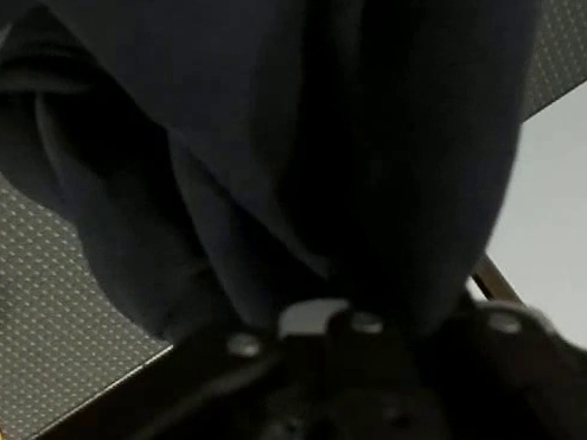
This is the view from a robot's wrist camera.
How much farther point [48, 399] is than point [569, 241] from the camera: 1.3 feet.
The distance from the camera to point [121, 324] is 7.0 feet.
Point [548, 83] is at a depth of 6.6 feet.
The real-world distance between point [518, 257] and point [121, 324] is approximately 3.1 feet.
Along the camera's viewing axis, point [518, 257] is 6.2 feet out.
